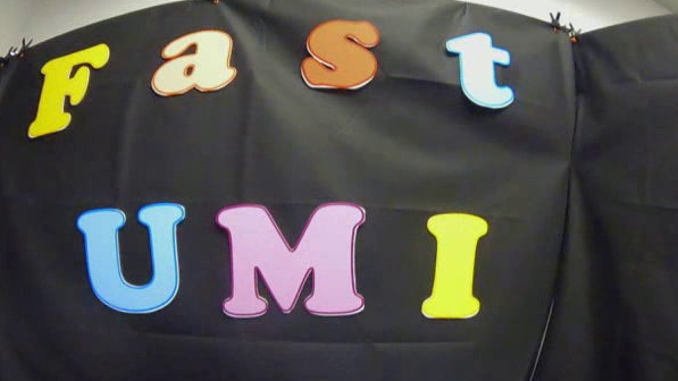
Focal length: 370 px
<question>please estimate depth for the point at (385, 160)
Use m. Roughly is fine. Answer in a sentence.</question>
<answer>The range from the camera to the point at (385, 160) is 0.91 meters.</answer>
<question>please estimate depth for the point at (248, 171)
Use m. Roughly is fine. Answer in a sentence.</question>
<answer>The range from the camera to the point at (248, 171) is 0.89 meters.</answer>
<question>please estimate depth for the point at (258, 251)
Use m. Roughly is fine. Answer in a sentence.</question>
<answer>The range from the camera to the point at (258, 251) is 0.87 meters.</answer>
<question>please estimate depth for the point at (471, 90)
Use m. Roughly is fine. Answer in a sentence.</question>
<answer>The range from the camera to the point at (471, 90) is 0.92 meters.</answer>
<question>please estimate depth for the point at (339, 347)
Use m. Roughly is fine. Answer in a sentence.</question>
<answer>The range from the camera to the point at (339, 347) is 0.84 meters.</answer>
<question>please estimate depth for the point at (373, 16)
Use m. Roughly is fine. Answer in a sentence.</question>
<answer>The range from the camera to the point at (373, 16) is 0.95 meters.</answer>
